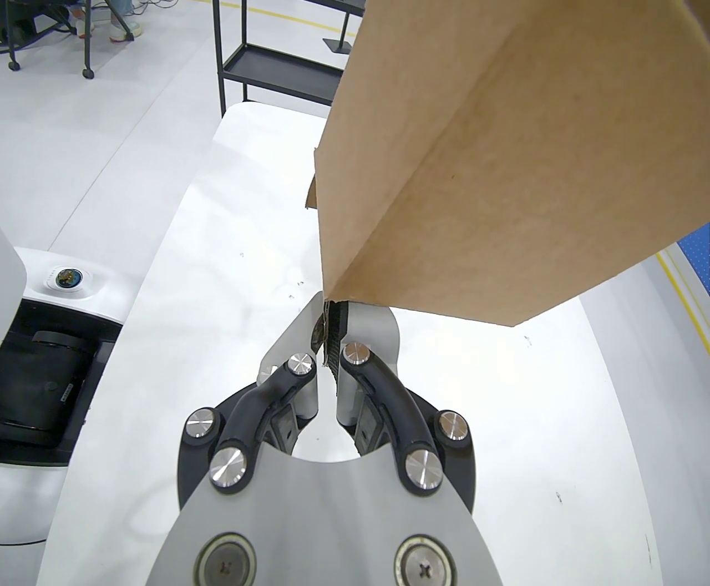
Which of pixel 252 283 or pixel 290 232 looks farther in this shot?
pixel 290 232

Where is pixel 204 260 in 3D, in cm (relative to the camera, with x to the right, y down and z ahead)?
(-15.0, -3.3, 30.0)

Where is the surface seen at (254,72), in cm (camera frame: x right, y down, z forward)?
(-34.6, -91.5, 107.3)

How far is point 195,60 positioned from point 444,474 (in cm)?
225.9

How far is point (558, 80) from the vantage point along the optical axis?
0.127 ft

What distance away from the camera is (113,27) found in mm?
1478

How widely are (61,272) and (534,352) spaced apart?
854 mm

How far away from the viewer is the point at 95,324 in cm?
56.1

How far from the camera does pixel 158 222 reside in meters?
0.97

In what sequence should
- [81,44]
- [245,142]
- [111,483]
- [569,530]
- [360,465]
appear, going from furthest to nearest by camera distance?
[81,44] → [245,142] → [569,530] → [111,483] → [360,465]

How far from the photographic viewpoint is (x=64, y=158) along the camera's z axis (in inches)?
39.83

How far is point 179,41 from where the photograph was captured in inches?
63.56

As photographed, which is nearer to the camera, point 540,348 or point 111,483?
point 111,483

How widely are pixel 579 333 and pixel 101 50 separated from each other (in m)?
2.52

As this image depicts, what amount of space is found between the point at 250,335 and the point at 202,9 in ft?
9.80

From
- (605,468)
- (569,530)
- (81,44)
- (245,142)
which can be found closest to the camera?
(569,530)

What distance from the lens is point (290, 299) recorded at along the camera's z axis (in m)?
0.30

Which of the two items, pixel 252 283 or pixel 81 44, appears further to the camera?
pixel 81 44

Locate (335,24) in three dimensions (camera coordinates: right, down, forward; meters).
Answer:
(-0.013, -2.522, 2.350)

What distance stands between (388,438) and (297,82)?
1.38m

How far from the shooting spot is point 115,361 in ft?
0.77

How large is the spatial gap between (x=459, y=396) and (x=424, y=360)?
52mm

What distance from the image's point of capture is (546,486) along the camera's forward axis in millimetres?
256
